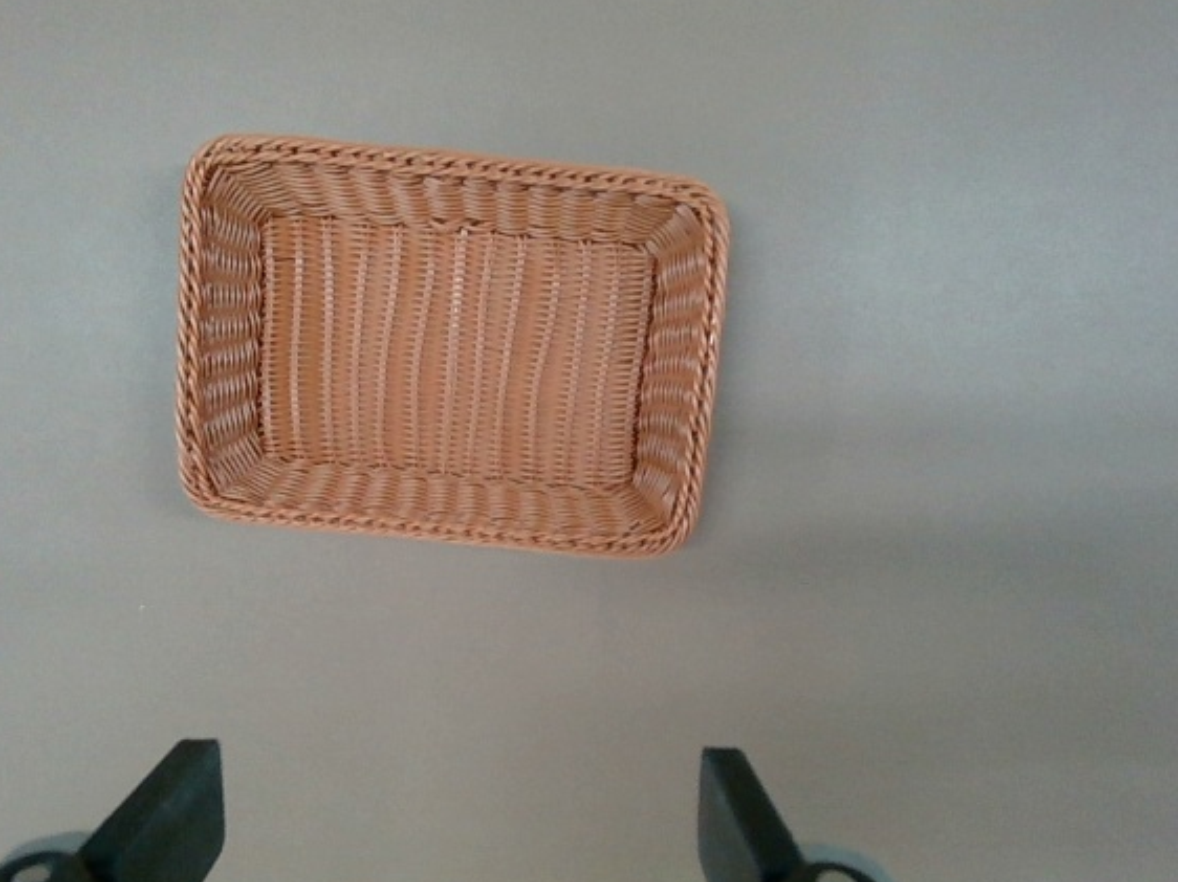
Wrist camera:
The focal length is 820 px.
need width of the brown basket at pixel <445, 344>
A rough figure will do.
34 cm
